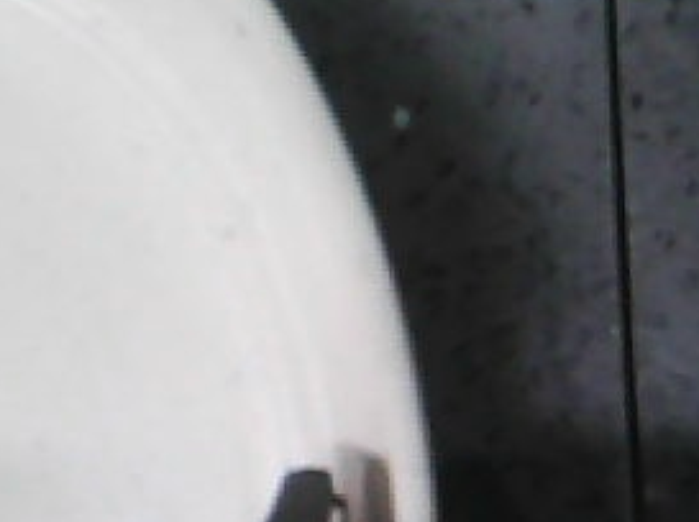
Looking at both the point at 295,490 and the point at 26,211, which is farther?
the point at 26,211

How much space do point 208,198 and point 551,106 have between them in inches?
1.52

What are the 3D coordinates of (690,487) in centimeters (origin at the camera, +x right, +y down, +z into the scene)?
(3.3, 2.2, 12.4)

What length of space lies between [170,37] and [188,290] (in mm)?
28

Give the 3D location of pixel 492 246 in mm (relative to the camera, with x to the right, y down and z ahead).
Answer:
(15, -2, 134)

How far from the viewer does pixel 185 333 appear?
5.40 inches

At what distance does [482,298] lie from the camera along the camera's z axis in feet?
0.438

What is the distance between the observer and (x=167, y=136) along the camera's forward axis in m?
0.141

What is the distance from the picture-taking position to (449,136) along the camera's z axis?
5.40 inches

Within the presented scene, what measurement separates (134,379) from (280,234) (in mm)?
23

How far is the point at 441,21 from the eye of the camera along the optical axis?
5.51 inches

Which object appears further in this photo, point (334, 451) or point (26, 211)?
point (26, 211)

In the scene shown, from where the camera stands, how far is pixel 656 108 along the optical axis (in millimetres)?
131

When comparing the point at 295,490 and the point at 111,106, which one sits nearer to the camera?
the point at 295,490

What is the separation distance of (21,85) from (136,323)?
3.3 cm

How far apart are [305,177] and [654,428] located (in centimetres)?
4.3

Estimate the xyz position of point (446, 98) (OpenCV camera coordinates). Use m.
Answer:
(0.011, -0.018, 0.138)

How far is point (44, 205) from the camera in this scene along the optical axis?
146 mm

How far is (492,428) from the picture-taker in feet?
0.431

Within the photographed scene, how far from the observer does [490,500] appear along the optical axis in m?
0.105

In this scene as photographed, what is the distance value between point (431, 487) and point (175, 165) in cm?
5.1
